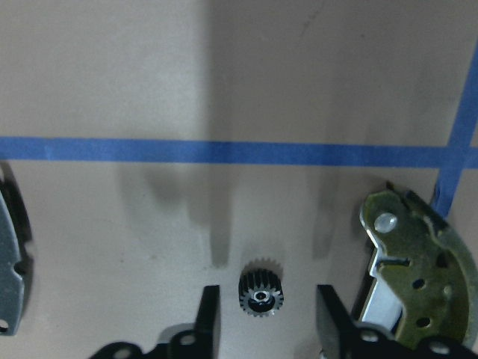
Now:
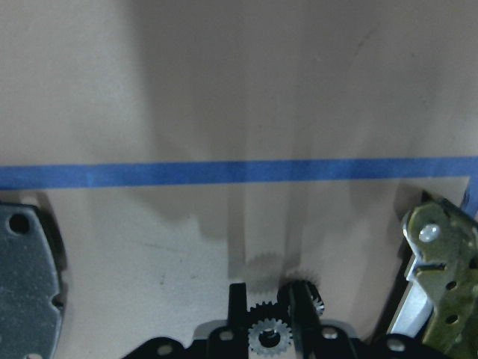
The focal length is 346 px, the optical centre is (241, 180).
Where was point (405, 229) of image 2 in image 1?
[362, 218]
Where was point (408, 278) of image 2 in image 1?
[371, 273]
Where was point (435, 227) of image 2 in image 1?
[391, 217]
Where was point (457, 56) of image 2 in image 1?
[413, 38]
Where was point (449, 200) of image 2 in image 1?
[416, 193]
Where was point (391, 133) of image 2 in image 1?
[347, 118]
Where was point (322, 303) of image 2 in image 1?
[280, 293]
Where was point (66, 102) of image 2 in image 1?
[23, 77]
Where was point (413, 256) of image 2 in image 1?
[375, 249]
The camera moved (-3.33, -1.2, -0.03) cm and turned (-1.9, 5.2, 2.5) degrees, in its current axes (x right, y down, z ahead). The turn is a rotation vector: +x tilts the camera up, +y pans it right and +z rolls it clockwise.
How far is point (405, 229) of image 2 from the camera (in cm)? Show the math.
In image 1: (362, 218)
Lens distortion: small
With the camera's turn undone = (362, 218) rotated by (1.9, -5.2, -2.5) degrees = (329, 201)
Shift in x = 329 - 405 = -76 px
Pixels from centre = 329 - 241 = 88 px
Depth = (focal length × move right - pixels from centre × move ahead) / shift = (346 × (-3.33) - 88 × (-0.03)) / (-76) = (-1152.18 - (-2.64)) / (-76) = -1149.54 / (-76) = 15.1 cm
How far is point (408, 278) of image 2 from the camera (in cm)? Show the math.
In image 1: (371, 273)
Lens distortion: small
With the camera's turn undone = (371, 273) rotated by (1.9, -5.2, -2.5) degrees = (339, 253)
Shift in x = 339 - 408 = -69 px
Pixels from centre = 339 - 241 = 98 px
Depth = (focal length × move right - pixels from centre × move ahead) / shift = (346 × (-3.33) - 98 × (-0.03)) / (-69) = (-1152.18 - (-2.94)) / (-69) = -1149.24 / (-69) = 16.7 cm
